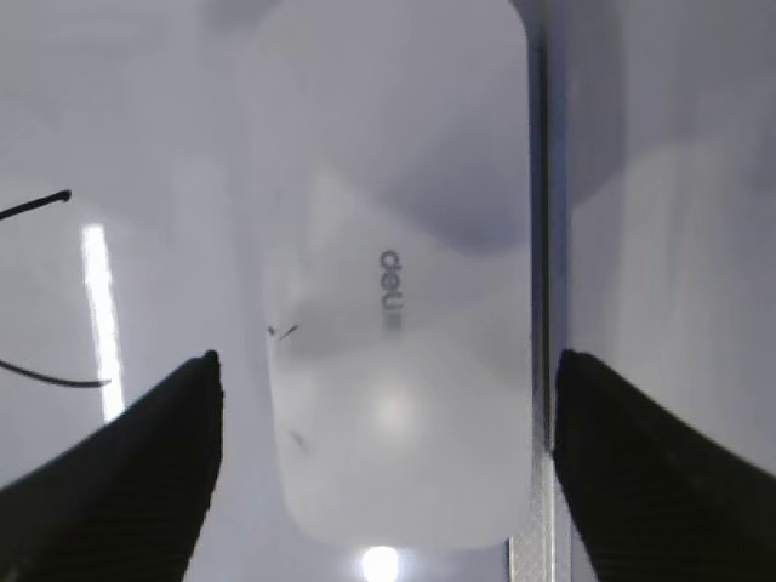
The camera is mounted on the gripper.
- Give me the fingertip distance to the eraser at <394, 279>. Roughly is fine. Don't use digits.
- Three centimetres.
